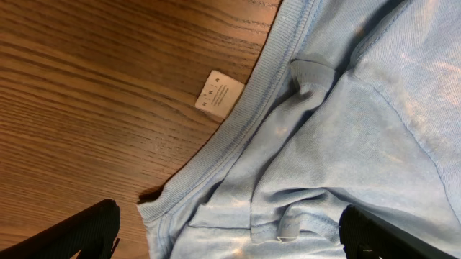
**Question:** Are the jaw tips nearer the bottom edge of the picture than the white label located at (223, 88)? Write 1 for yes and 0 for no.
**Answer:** 1

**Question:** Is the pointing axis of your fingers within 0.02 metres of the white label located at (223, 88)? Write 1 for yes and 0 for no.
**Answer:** 0

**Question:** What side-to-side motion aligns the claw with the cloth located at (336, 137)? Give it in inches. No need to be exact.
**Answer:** 3 inches right

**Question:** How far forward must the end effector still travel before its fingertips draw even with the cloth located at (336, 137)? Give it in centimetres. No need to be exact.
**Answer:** 6 centimetres

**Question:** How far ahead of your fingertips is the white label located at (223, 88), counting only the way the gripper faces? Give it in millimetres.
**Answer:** 72 millimetres

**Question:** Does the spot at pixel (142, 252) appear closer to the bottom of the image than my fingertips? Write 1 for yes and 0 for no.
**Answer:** 1

